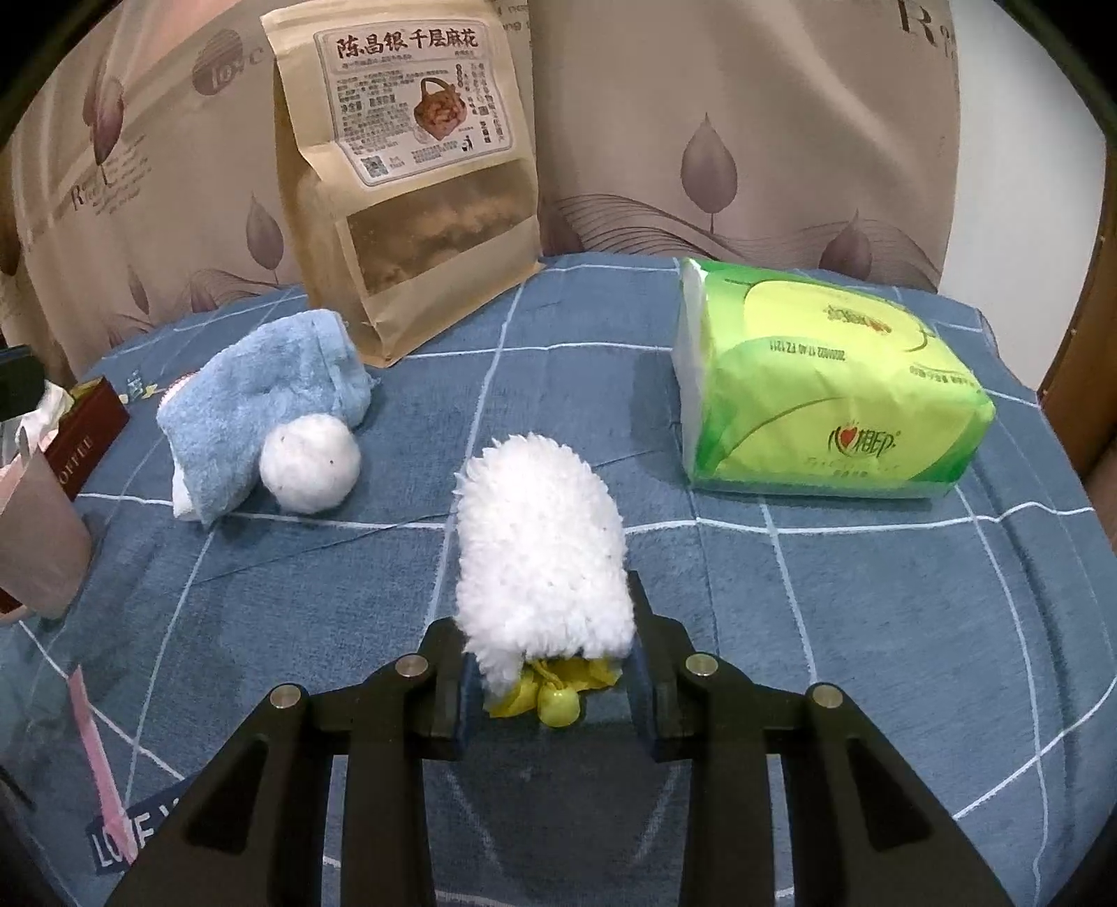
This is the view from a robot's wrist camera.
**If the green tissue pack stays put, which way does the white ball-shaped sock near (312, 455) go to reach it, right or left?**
Right.

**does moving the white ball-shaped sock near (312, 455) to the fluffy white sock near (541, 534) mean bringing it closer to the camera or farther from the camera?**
Closer.

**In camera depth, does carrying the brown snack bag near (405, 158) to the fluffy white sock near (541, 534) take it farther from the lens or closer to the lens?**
Closer.

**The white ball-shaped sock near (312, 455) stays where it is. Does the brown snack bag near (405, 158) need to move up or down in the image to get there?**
Down.

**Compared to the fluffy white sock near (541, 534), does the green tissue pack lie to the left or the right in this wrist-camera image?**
Right.

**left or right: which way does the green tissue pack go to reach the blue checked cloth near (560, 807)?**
Left.

